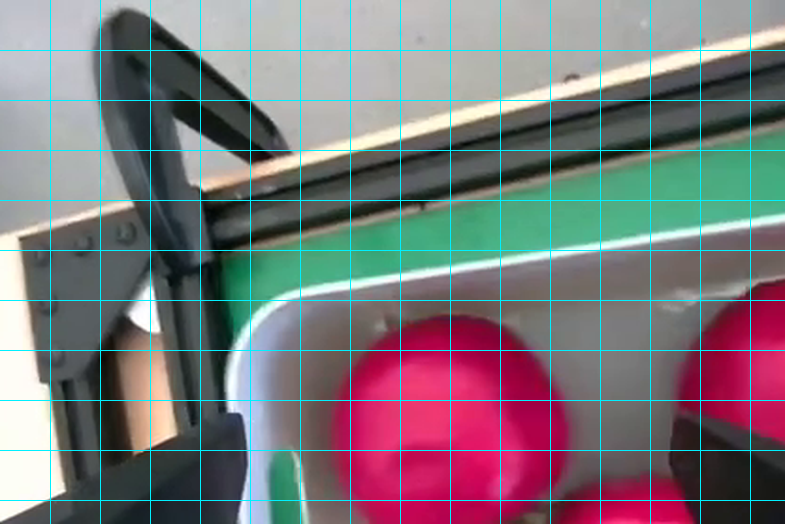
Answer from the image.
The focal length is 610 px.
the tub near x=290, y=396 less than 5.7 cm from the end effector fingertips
no
